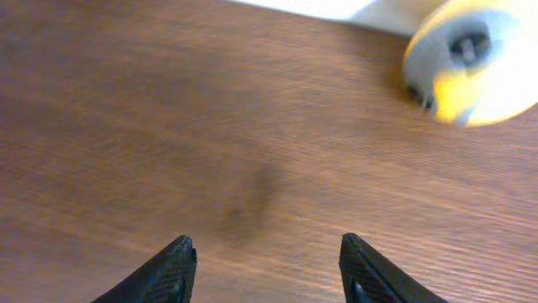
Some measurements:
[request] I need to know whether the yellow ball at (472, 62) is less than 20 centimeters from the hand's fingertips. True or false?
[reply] true
